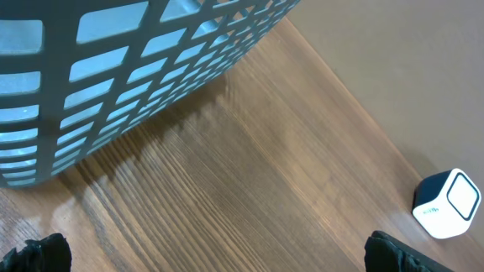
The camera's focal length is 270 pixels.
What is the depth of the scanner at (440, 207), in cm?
56.0
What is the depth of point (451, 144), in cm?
59.7
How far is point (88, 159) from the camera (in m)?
0.278
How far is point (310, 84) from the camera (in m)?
0.573
